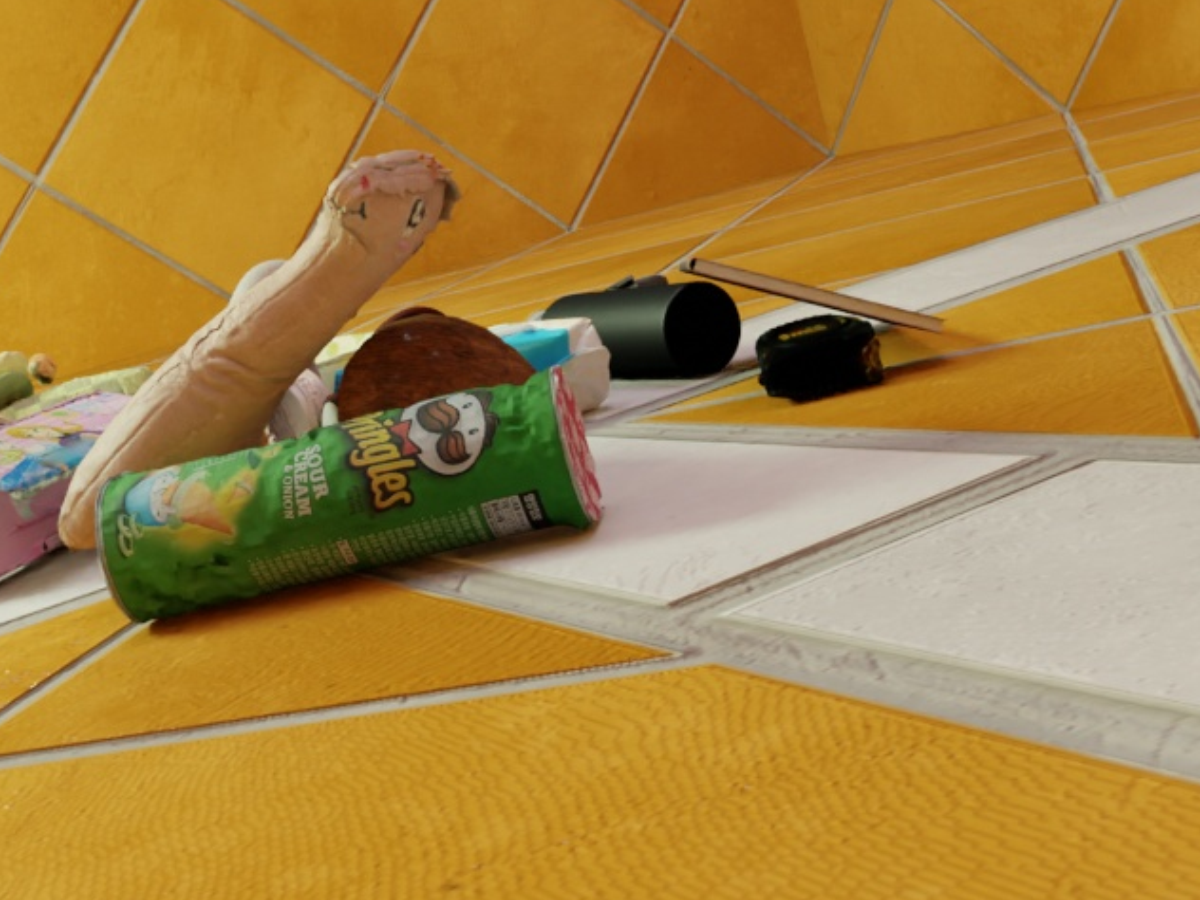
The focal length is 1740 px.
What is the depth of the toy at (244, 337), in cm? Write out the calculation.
Edge pixels: (437, 162), (74, 551)
Physical size across the view ≈ 26.9 cm
Size in the image = √((437 − 74)² + (551 − 162)²) = 532 px
Distance from the camera = focal length × physical size ÷ size in the image = 1740 × 26.9 ÷ 532 = 88.0 cm
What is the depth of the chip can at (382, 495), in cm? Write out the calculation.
Edge pixels: (100, 562), (590, 447)
Physical size across the view ≈ 22.8 cm
Size in the image = √((590 − 100)² + (562 − 447)²) = 503 px
Distance from the camera = focal length × physical size ÷ size in the image = 1740 × 22.8 ÷ 503 = 78.9 cm
